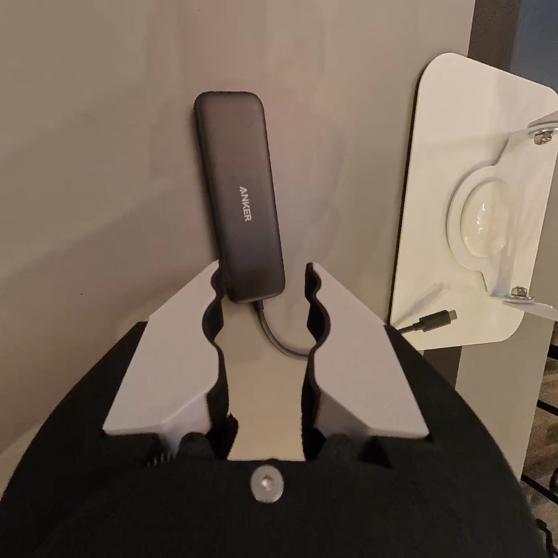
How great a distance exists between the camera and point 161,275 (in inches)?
6.53

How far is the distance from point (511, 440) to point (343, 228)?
0.33 m

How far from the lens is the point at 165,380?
7.0 cm

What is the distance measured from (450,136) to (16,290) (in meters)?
0.31

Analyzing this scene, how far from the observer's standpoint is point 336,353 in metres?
0.08

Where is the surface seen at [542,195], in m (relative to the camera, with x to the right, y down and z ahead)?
(0.243, -0.076, 0.277)

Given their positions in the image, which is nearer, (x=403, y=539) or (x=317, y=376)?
(x=403, y=539)

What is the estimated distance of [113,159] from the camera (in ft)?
0.49

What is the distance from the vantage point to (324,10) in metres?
0.18

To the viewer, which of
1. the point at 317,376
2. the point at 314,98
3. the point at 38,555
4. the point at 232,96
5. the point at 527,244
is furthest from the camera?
the point at 527,244

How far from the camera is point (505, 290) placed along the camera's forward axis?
269 millimetres

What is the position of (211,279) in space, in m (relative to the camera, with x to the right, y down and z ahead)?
(-0.029, 0.001, 0.114)

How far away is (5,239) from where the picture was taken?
0.445 ft

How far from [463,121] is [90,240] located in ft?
0.91

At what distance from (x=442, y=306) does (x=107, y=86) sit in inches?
11.13

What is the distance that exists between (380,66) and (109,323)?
0.24m

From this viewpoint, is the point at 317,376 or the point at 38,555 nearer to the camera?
the point at 38,555

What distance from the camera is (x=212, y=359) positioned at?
77mm

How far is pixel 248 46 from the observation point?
169 mm

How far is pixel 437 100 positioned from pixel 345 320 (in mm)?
212

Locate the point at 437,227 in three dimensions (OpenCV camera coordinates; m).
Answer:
(0.127, -0.040, 0.235)

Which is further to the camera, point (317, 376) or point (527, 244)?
point (527, 244)

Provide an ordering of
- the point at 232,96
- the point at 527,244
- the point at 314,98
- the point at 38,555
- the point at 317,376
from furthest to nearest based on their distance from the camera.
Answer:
the point at 527,244 > the point at 314,98 > the point at 232,96 > the point at 317,376 > the point at 38,555
